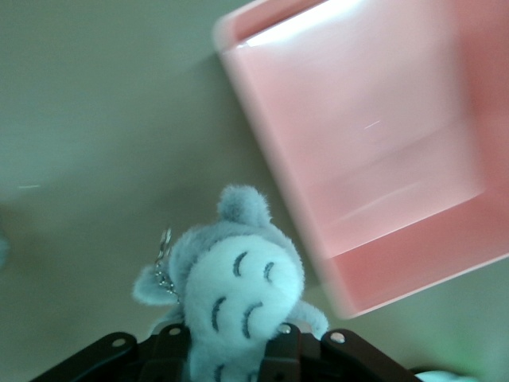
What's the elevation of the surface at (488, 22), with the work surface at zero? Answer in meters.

Its height is 0.044 metres.

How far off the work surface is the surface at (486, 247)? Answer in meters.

Its height is 0.083 metres.

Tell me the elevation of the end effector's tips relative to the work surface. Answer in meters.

The tips are 0.225 metres up.

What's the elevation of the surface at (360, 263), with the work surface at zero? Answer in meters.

Its height is 0.032 metres.

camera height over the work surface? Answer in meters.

It's 0.355 metres up.

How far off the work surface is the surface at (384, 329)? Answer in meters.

Its height is 0.000 metres.

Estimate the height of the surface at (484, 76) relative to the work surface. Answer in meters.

Its height is 0.032 metres.

